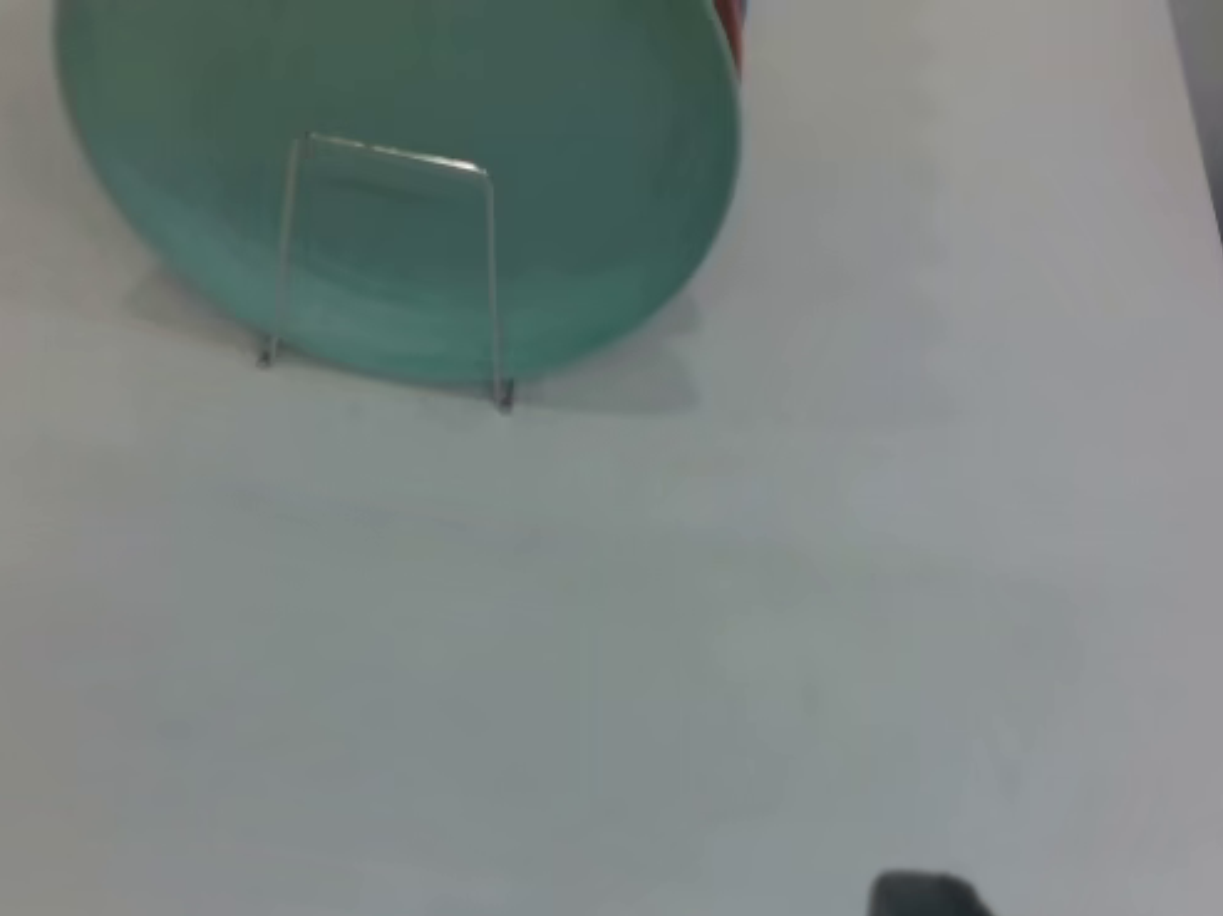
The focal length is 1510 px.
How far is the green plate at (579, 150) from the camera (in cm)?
49.7
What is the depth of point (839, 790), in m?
0.468
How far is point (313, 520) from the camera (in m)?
0.494
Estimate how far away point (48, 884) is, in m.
0.423
